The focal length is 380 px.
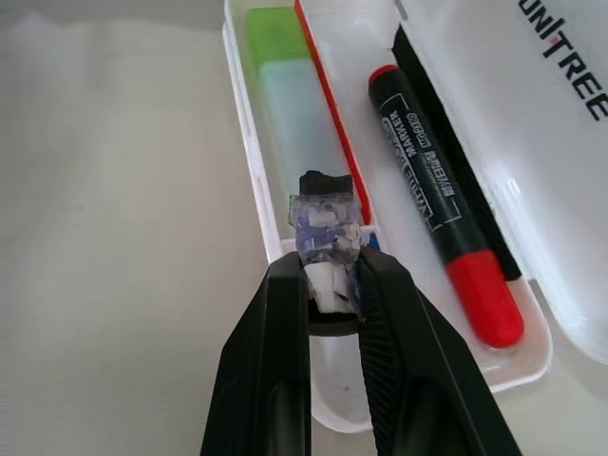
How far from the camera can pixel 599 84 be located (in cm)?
11.4

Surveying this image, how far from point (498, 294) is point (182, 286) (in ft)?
0.40

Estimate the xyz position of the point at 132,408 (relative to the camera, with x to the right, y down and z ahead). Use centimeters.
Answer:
(-5.8, 6.3, 12.9)

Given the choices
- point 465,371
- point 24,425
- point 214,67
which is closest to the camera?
point 465,371

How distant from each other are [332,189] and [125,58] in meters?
0.15

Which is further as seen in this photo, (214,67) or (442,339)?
(214,67)

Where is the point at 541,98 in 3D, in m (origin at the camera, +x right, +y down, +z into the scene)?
(0.088, -0.047, 0.134)

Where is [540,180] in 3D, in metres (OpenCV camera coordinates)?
(0.091, -0.018, 0.140)

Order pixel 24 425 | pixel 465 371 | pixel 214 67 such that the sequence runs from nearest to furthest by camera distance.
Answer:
pixel 465 371
pixel 24 425
pixel 214 67

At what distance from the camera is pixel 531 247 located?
0.15 m

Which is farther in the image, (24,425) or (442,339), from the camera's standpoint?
(24,425)

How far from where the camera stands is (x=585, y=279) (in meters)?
0.13

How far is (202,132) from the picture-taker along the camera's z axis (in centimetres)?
17.6

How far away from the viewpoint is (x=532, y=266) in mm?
149

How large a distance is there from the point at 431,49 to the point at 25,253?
20.4 cm

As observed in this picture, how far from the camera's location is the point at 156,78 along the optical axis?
18.6 centimetres

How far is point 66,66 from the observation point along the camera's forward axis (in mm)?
183

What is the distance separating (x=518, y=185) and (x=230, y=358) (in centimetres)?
13.7

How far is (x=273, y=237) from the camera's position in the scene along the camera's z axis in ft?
0.49

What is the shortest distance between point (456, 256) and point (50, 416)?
0.16 metres

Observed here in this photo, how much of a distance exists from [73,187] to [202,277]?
6.9 cm

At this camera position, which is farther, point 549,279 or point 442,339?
point 549,279

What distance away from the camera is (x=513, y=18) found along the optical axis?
14.0 centimetres
